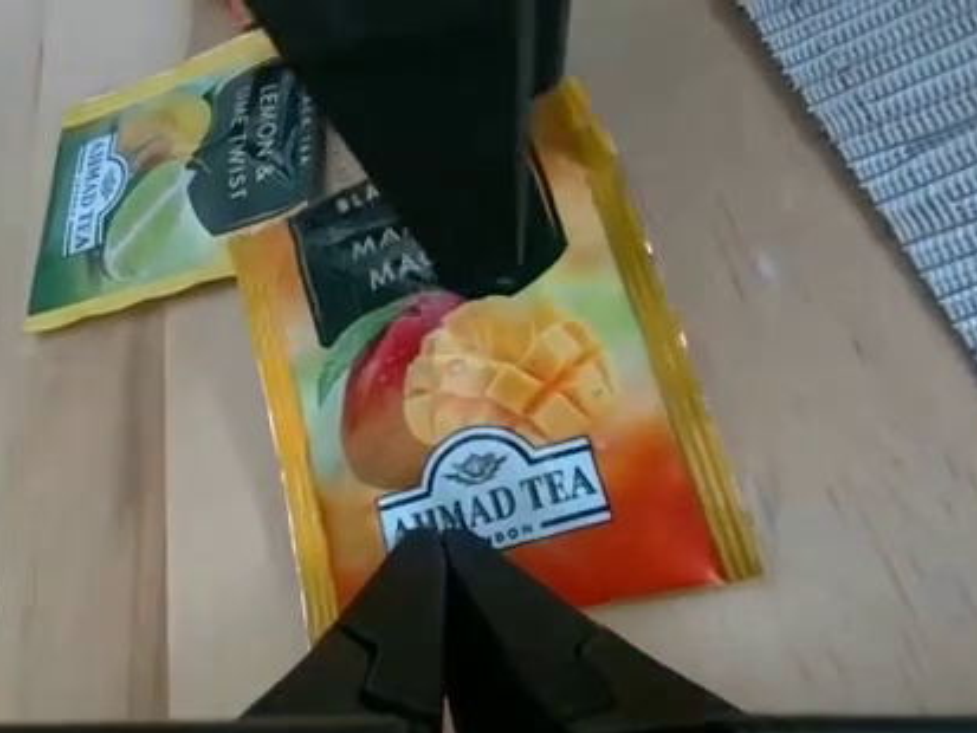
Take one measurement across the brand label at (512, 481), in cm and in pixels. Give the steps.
Real size ≈ 2.7 cm
Edge pixels: (378, 515), (594, 461)
Size in pixels = √((594 − 378)² + (515 − 461)²) = 223 px
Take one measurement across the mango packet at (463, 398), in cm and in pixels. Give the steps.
Real size ≈ 5.3 cm
Edge pixels: (281, 463), (676, 322)
Size in pixels = √((676 − 281)² + (463 − 322)²) = 419 px
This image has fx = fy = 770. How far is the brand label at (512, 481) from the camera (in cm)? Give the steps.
Depth = focal length × real size ÷ size in pixels = 770 × 2.7 ÷ 223 = 9.3 cm
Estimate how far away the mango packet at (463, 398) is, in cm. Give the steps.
Depth = focal length × real size ÷ size in pixels = 770 × 5.3 ÷ 419 = 9.7 cm
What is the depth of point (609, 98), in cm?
10.9
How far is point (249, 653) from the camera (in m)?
0.100
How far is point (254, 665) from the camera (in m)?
0.100
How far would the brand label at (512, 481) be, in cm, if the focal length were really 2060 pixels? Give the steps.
Depth = focal length × real size ÷ size in pixels = 2060 × 2.7 ÷ 223 = 24.9 cm
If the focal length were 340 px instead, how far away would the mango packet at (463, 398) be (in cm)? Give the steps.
Depth = focal length × real size ÷ size in pixels = 340 × 5.3 ÷ 419 = 4.3 cm
